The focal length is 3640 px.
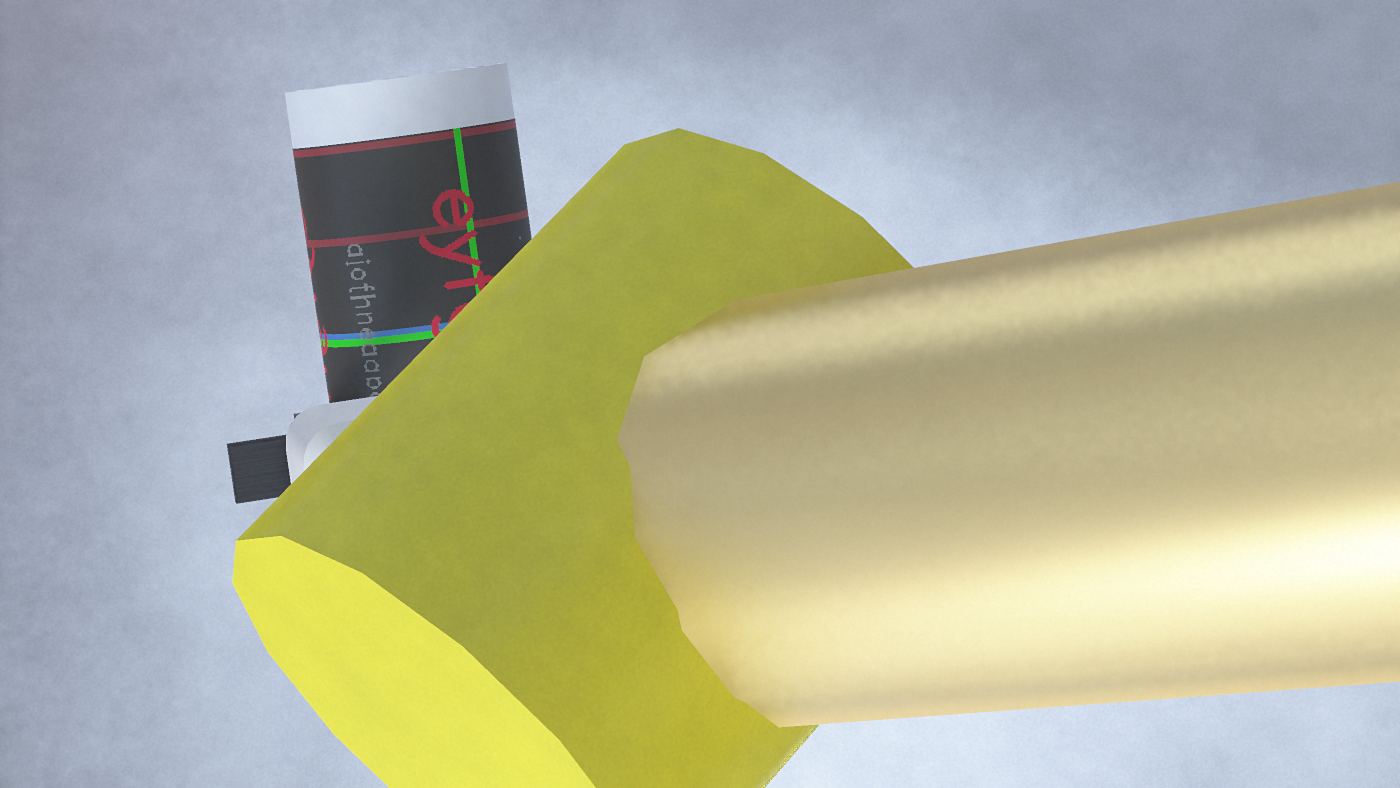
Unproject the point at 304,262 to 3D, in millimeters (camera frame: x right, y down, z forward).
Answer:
(-139, -46, 1275)

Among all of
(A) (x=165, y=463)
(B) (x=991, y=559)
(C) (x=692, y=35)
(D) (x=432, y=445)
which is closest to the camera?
(B) (x=991, y=559)

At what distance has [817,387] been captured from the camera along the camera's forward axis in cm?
62.0

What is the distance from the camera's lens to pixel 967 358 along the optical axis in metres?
0.600

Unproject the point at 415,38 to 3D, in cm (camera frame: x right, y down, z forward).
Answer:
(-10.3, -12.9, 132.5)

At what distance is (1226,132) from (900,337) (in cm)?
69.8

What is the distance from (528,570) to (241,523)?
600 mm

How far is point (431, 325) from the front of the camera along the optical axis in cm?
95.4

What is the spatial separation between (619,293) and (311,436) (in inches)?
7.35

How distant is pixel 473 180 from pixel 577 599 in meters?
0.336

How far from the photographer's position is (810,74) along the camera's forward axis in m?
1.310

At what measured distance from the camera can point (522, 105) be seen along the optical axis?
130.7 centimetres

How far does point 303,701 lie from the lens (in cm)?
118.6

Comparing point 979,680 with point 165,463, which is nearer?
point 979,680

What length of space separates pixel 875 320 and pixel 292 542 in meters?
0.113

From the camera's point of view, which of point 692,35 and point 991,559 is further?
point 692,35

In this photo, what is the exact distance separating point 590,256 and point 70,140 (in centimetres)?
66.7

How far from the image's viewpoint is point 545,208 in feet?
4.211

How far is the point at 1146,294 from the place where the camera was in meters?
0.581

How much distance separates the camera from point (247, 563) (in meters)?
0.677

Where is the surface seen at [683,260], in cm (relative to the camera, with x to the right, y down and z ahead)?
(-0.3, -2.4, 66.7)

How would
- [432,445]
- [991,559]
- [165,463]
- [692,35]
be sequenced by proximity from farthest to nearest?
[692,35]
[165,463]
[432,445]
[991,559]
